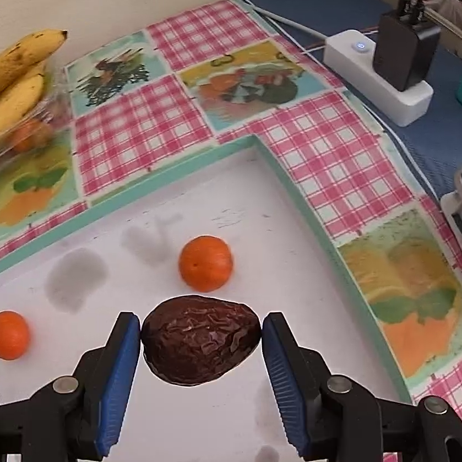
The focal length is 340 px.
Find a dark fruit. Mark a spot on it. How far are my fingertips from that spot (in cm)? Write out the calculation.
Where the fingertips would meet: pixel (200, 328), depth ≈ 12.9 cm
Dark fruit: pixel (201, 340), depth ≈ 10.8 cm
Forward = object depth − fingertip depth = 10.8 − 12.9 = -2.1 cm
Right of the fingertips ≈ 0.0 cm
Down from the fingertips ≈ -0.2 cm
Straight-line distance = √(forward² + right² + down²) = √((-2.1)² + 0.0² + (-0.2)²) = 2.1 cm
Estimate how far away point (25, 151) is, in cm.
32.8
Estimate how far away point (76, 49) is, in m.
0.39
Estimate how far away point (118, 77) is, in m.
0.36
